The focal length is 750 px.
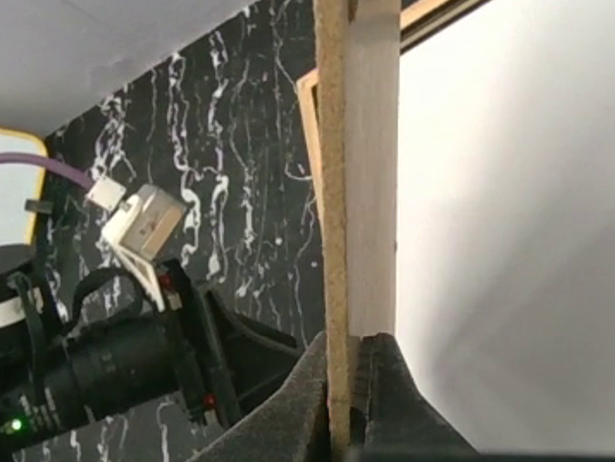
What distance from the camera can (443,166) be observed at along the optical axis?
0.549 metres

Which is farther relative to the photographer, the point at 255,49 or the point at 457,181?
the point at 255,49

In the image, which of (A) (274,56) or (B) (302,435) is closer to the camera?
(B) (302,435)

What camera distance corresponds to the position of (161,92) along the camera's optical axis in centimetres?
81.9

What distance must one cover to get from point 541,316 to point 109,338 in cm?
27.3

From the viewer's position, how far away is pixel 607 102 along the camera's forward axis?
47.4 centimetres

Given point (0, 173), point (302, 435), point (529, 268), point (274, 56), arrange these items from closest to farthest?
point (302, 435) → point (529, 268) → point (274, 56) → point (0, 173)

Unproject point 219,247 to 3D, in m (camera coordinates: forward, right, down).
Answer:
(0.697, -0.078, 0.016)

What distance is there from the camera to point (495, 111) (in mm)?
532

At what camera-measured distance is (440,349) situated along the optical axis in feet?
1.686

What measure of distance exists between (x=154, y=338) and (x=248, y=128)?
28.8 cm

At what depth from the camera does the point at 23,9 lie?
76.2 cm

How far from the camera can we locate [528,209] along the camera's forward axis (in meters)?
0.494

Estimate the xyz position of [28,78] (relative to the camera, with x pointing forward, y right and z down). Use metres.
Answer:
(0.860, -0.301, -0.165)

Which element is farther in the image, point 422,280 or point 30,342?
point 422,280

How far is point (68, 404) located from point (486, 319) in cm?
26.9

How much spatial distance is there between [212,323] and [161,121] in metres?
0.391

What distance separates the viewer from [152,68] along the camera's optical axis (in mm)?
843

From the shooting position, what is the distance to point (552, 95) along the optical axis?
50.3 centimetres

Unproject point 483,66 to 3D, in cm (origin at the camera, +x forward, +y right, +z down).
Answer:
(54.7, 13.1, -12.2)

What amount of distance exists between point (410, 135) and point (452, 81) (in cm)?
5.1

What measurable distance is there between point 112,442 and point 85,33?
41.0 centimetres

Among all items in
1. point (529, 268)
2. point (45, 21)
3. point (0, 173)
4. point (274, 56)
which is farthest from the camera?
point (0, 173)
